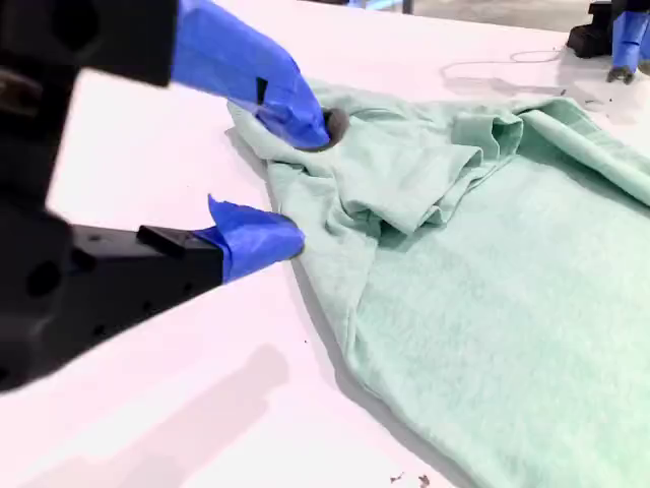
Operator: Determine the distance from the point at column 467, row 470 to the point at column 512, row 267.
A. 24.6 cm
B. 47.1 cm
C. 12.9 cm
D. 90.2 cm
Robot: C.
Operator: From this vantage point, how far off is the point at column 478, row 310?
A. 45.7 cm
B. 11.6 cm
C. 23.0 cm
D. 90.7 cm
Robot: C.
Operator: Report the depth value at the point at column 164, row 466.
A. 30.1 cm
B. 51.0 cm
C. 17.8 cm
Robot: C.
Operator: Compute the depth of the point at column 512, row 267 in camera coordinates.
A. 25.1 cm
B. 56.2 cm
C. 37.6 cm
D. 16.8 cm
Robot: A.
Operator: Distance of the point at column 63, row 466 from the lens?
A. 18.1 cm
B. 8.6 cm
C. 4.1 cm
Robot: A.
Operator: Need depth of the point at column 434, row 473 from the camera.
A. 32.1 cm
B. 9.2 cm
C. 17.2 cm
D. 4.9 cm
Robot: C.
